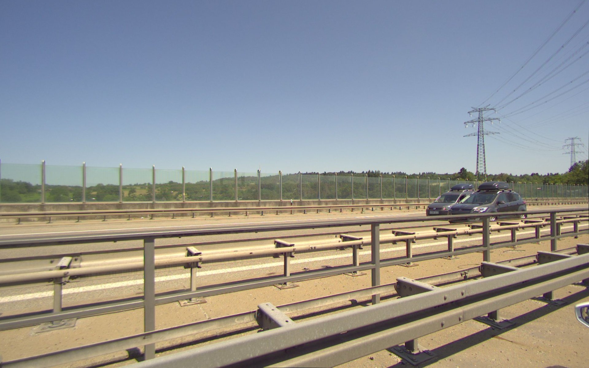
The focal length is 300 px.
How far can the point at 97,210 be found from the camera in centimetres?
1836

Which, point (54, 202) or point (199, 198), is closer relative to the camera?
point (54, 202)

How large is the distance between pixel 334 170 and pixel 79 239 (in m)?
22.1

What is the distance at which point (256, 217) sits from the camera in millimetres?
21153

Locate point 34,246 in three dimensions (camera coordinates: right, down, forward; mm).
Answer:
(-7746, 1709, 8921)

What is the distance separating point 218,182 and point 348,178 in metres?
32.0

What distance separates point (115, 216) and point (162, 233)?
10.2 meters

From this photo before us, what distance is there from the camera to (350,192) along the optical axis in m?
30.1

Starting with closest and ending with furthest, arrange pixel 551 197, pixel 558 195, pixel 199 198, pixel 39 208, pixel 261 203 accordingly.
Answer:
pixel 39 208, pixel 199 198, pixel 261 203, pixel 551 197, pixel 558 195

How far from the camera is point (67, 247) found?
28.8 feet

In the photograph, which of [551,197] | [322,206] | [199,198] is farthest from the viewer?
[551,197]

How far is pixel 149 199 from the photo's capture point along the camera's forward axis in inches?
824

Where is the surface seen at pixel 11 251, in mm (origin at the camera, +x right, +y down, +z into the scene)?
(-7605, 1687, 8063)

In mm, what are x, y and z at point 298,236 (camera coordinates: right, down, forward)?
(55, 1710, 10679)

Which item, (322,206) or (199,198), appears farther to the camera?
(322,206)

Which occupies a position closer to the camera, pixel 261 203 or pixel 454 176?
pixel 261 203

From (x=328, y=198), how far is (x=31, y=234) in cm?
2144

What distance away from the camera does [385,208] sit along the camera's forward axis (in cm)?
2997

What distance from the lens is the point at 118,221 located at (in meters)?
18.4

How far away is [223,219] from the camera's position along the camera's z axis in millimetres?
19287

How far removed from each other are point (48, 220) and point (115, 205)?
351cm

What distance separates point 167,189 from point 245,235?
12950 mm

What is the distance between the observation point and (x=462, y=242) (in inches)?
323
